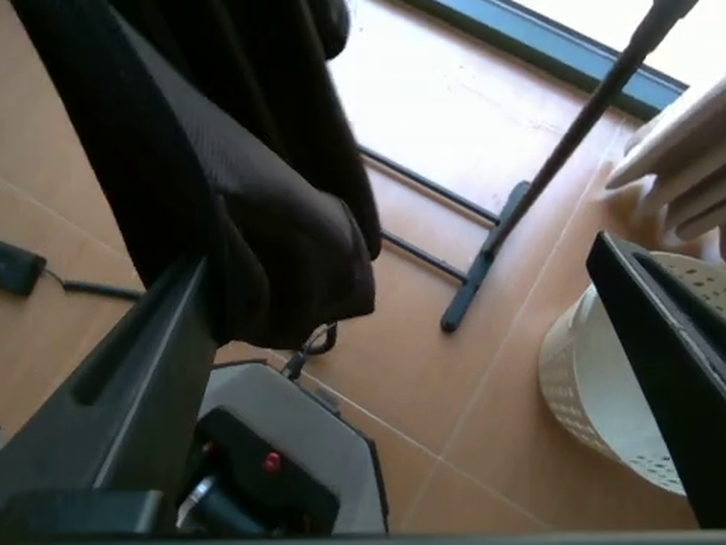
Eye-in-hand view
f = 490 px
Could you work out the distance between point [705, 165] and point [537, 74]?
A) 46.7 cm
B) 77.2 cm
A
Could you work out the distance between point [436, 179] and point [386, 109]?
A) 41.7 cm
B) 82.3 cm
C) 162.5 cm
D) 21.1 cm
D
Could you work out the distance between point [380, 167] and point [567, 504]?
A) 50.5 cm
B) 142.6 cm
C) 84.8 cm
C
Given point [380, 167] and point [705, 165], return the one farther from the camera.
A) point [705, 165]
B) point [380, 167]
B
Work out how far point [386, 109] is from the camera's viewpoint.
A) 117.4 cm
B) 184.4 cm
A
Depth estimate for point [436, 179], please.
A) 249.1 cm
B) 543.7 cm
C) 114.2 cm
C
